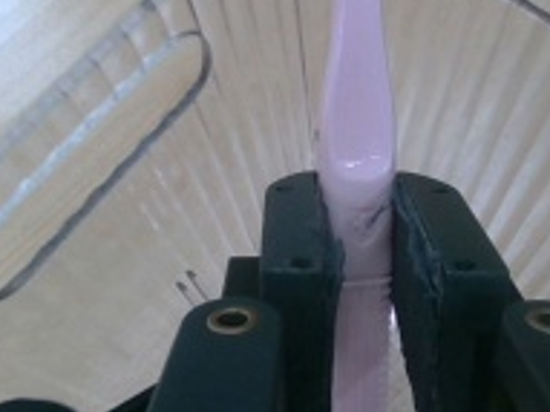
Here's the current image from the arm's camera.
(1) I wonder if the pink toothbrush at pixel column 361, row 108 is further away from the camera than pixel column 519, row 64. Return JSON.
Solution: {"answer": false}
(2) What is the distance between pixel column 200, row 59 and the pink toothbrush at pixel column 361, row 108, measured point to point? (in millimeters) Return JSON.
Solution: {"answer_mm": 145}
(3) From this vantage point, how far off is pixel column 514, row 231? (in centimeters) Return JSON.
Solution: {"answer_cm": 19.2}
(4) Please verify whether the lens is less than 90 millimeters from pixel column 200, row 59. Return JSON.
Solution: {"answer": false}
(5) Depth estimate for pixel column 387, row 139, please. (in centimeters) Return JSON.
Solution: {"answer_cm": 9.9}
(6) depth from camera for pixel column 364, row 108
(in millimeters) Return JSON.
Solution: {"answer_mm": 100}
